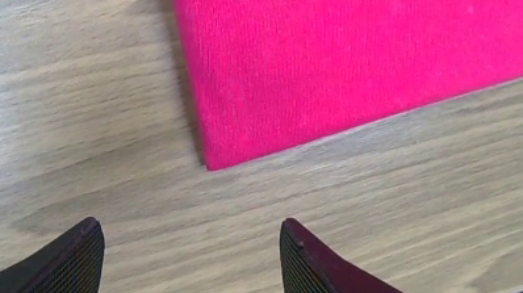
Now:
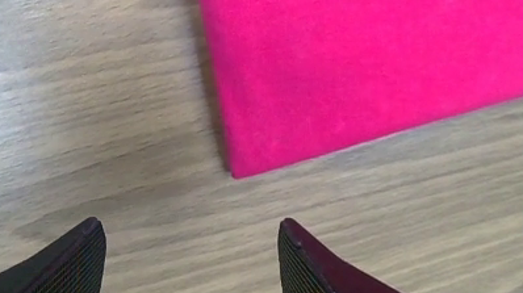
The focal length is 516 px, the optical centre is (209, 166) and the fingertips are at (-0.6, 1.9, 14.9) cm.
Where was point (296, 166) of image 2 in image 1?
[269, 158]
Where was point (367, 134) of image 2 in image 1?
[330, 128]
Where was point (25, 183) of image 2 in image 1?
[22, 178]
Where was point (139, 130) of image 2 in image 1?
[127, 127]
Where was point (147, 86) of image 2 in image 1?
[134, 85]
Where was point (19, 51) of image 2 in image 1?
[16, 55]
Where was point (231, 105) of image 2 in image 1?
[205, 102]
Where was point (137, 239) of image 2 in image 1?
[126, 231]
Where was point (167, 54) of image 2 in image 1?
[152, 56]
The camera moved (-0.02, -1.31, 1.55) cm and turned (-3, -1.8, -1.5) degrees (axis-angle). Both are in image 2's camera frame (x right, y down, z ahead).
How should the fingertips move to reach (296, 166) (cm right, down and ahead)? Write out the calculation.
Same point in image 1: (269, 158)
Lens distortion: small
Without the rotation = (269, 158) rotated by (3, 1.8, 1.5) degrees = (286, 133)
Shift in y = 133 - 166 = -33 px
Pixels from centre = 133 - 166 = -33 px
Depth = (focal length * move down - pixels from centre * move ahead) / shift = (516 * (-1.31) - (-33) * 1.55) / (-33) = (-675.96 - (-51.15)) / (-33) = -624.81 / (-33) = 18.9 cm
Right of the camera = (x - centre x) * depth / focal length = (296 - 209) * 18.9 / 516 = 3.2 cm
Down from the camera = (y - centre y) * depth / focal length = (166 - 166) * 18.9 / 516 = 0.0 cm
From the fingertips = (right, down, depth) - fingertips = (3.2, 0.0, 18.9) - (-0.6, 1.9, 14.9) = (3.8, -1.9, 4.0) cm
Is that point where the fingertips would close? no
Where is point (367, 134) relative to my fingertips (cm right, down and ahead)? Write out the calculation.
Same point in image 1: (330, 128)
Lens distortion: small
Without the rotation = (330, 128) rotated by (3, 1.8, 1.5) degrees = (349, 104)
Shift in y = 104 - 134 = -30 px
Pixels from centre = 104 - 166 = -62 px
Depth = (focal length * move down - pixels from centre * move ahead) / shift = (516 * (-1.31) - (-62) * 1.55) / (-30) = (-675.96 - (-96.1)) / (-30) = -579.86 / (-30) = 19.3 cm
Right of the camera = (x - centre x) * depth / focal length = (367 - 209) * 19.3 / 516 = 5.9 cm
Down from the camera = (y - centre y) * depth / focal length = (134 - 166) * 19.3 / 516 = -1.2 cm
From the fingertips = (right, down, depth) - fingertips = (5.9, -1.2, 19.3) - (-0.6, 1.9, 14.9) = (6.5, -3.1, 4.4) cm
Is that point where the fingertips would close? no
